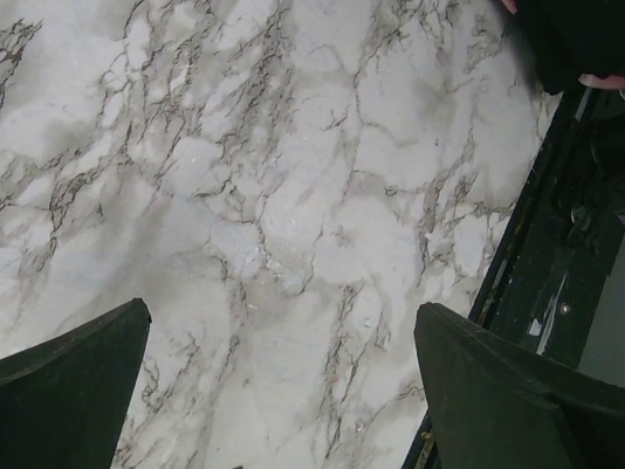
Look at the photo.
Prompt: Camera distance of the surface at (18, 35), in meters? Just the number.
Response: 0.263

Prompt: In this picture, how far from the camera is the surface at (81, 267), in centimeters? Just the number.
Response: 26.3

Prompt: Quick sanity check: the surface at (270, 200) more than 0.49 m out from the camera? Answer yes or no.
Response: No

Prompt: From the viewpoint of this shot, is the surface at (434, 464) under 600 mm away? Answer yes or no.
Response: Yes

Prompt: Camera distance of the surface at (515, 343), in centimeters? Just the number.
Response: 42.3

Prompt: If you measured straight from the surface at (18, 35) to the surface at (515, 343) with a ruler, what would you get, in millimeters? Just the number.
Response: 447

